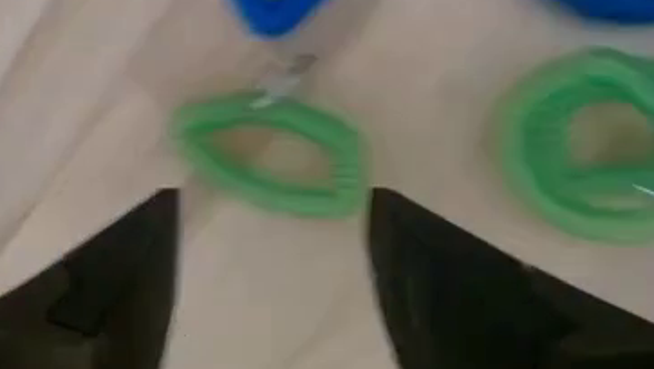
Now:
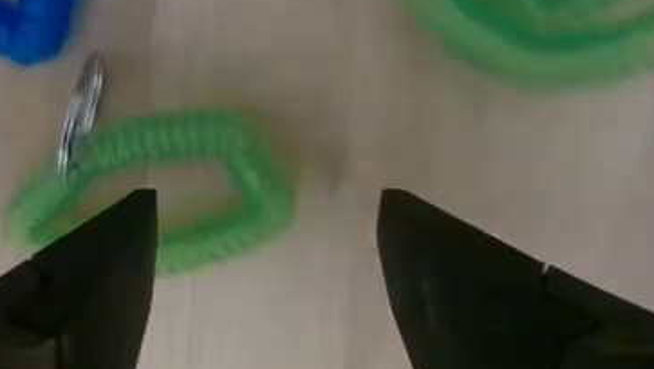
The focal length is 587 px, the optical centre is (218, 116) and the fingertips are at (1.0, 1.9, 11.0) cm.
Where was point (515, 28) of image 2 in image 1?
[545, 181]
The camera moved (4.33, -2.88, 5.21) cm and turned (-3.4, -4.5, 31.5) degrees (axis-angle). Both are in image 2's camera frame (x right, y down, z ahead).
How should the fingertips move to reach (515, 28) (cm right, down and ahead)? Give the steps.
Match in image 1: (545, 181)
Lens distortion: small
Without the rotation = (545, 181) rotated by (3.4, 4.5, -31.5) degrees = (583, -53)
Parallax in y = -53 − 28 = -81 px
Pixels from centre = -53 − 116 = -169 px
Depth = (focal length × move down − pixels from centre × move ahead) / parallax = (587 × (-2.88) − (-169) × 5.21) / (-81) = (-1690.56 − (-880.49)) / (-81) = -810.07 / (-81) = 10.0 cm
Right of the camera = (x − centre x) × depth / focal length = (515 − 218) × 10.0 / 587 = 5.1 cm
Down from the camera = (y − centre y) × depth / focal length = (28 − 116) × 10.0 / 587 = -1.5 cm
From the fingertips = (right, down, depth) − fingertips = (5.1, -1.5, 10.0) − (1.0, 1.9, 11.0) = (4.1, -3.4, -1.0) cm
Would closing now pinch that exact spot? no
